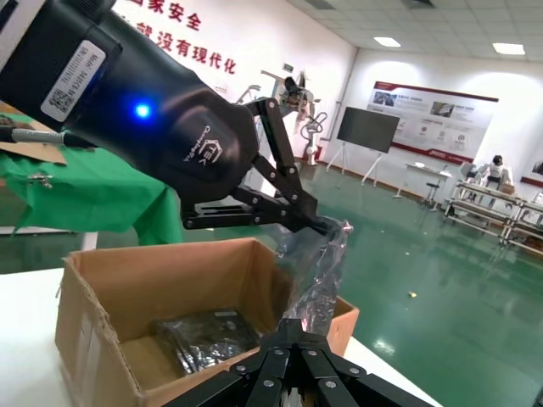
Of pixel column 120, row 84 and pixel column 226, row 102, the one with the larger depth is pixel column 226, row 102.
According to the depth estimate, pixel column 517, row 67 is 6.18 m from the camera.
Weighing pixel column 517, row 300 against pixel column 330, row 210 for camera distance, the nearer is pixel column 517, row 300.
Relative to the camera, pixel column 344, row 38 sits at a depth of 8.04 m.
